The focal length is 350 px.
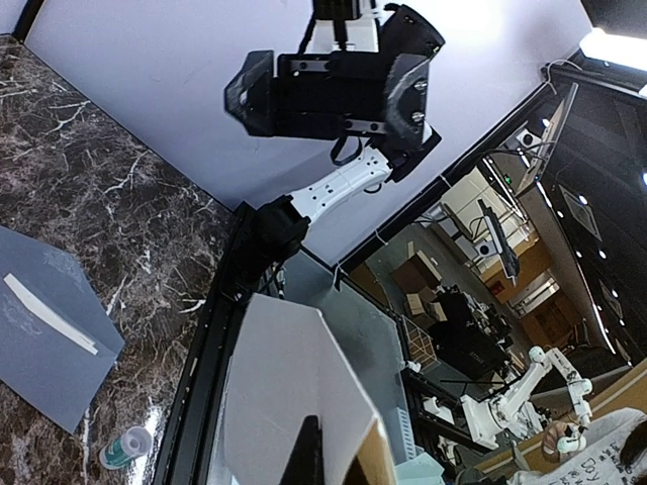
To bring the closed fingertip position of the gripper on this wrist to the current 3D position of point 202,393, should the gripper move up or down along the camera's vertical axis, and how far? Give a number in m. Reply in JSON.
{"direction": "down", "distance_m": 0.127}

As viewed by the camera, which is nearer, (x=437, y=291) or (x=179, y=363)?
(x=179, y=363)

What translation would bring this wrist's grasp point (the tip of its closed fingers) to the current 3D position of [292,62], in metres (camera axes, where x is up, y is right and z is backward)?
(0.194, -0.020, -0.149)

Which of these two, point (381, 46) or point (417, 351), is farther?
point (417, 351)

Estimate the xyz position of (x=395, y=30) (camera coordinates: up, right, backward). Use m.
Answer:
(0.193, 0.073, -0.269)

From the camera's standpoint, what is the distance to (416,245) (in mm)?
4067

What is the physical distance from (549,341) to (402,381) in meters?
5.07

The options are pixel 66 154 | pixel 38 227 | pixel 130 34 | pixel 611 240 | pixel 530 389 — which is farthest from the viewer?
pixel 611 240

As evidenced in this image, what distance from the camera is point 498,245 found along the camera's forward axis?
61.5cm

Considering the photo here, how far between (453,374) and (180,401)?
3582 mm

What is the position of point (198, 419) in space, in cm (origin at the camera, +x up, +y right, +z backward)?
(-20.1, -13.3, -34.8)

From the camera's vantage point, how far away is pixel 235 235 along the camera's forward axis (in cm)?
65.7

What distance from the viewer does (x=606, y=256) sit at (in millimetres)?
3844

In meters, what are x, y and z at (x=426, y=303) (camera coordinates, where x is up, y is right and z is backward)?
(-0.635, 1.183, -3.539)

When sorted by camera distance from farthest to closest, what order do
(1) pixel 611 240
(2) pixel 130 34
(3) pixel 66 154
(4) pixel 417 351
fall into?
(1) pixel 611 240, (4) pixel 417 351, (2) pixel 130 34, (3) pixel 66 154

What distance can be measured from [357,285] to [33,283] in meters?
0.76

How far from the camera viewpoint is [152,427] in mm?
300

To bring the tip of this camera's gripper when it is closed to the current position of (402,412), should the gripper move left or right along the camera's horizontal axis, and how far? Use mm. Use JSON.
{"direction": "right", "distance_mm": 185}

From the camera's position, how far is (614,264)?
12.140ft

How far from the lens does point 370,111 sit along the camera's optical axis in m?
0.24

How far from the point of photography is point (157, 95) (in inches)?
25.18

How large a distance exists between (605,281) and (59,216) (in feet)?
20.24

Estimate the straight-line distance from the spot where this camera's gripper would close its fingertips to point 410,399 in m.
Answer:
0.73

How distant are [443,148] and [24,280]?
2.535ft

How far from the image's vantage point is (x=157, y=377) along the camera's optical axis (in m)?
0.35

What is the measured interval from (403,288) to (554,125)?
327.5cm

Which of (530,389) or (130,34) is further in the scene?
(530,389)
